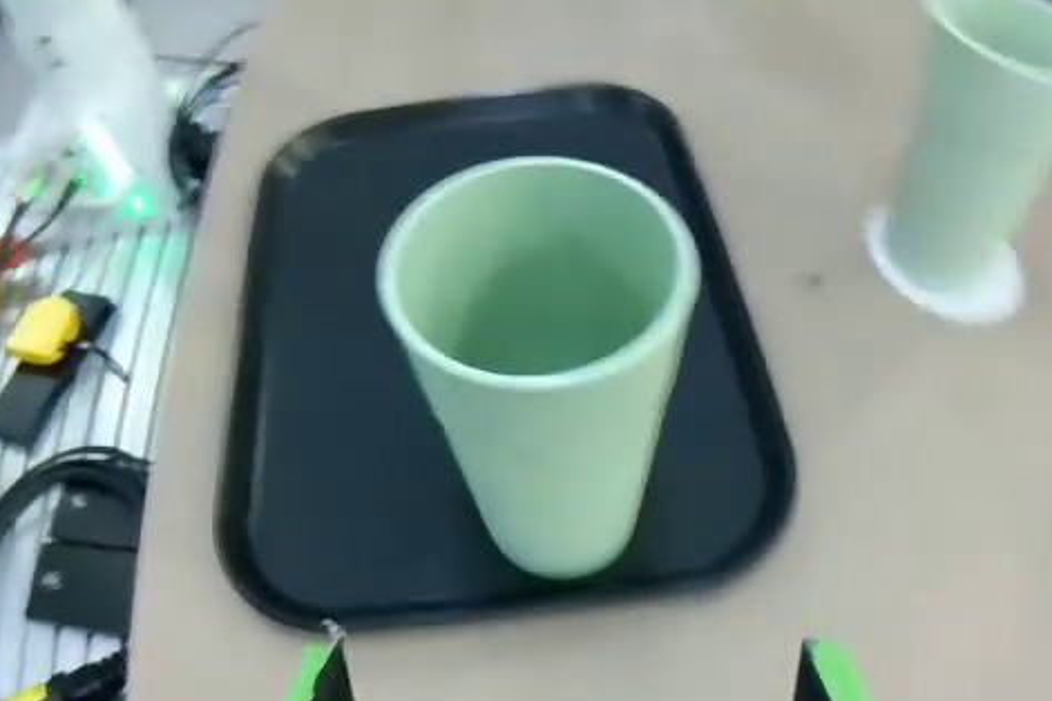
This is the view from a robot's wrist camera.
Suppose a camera move to centre the cup is too small. Which side of centre will the cup still be on, right or left?
Answer: right
Suppose a toss meant for the cup hit the yellow plug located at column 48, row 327 instead. Did it go wide to the right or left of the target, as seen by the camera?
Answer: left
From one position equally far from both, which of the black tray located at column 345, row 521 or the yellow plug would only fit entirely in the frame at a wider zoom?
Answer: the black tray
Would the black tray located at column 345, row 521 overhang the gripper more than the yellow plug does?
Answer: yes
Subtracting the camera distance of the cup from that of the yellow plug, is the result positive or negative?
Answer: positive
